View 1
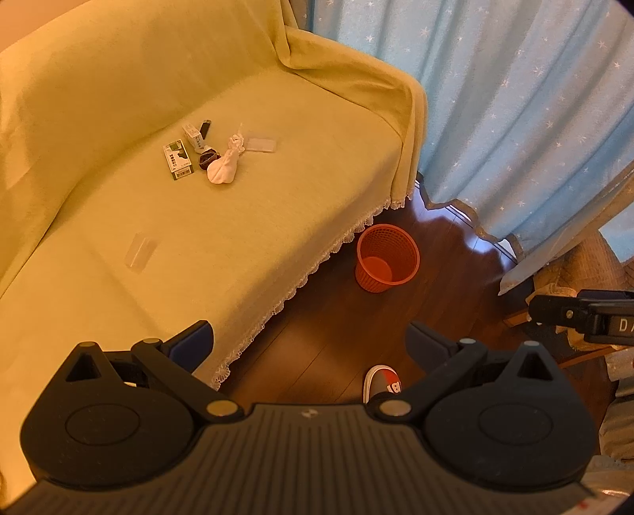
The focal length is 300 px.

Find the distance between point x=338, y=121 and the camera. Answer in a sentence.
The camera is 83.2 centimeters from point x=338, y=121.
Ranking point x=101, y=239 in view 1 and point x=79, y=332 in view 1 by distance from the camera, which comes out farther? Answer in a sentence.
Point x=101, y=239 in view 1 is the farther one.
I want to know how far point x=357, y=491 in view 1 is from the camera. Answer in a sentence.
Its depth is about 3.7 centimeters.
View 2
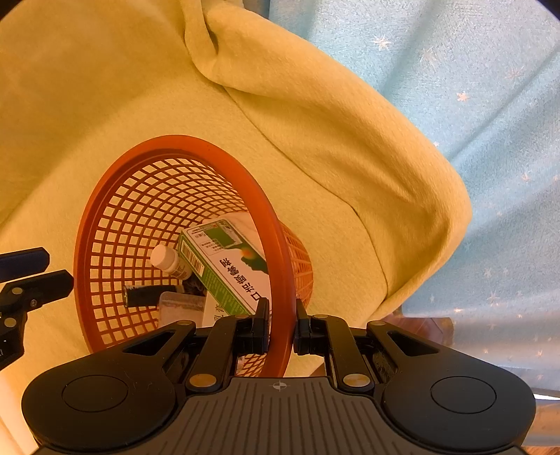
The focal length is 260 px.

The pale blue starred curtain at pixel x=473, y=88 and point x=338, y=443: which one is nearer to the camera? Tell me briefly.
Going with point x=338, y=443.
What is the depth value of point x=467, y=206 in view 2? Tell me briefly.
Somewhere near 25.5 centimeters.
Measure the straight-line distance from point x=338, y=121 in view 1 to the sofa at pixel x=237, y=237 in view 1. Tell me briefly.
approx 48.2 centimeters
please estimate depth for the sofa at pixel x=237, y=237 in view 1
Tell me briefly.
62.7 centimeters.
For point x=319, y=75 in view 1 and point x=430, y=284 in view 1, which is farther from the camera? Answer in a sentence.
Point x=430, y=284 in view 1 is further.
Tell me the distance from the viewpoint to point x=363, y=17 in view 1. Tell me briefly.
Depth: 74.8 centimeters.
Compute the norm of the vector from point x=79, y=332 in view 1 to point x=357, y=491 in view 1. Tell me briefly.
Estimated: 71.3 centimeters.
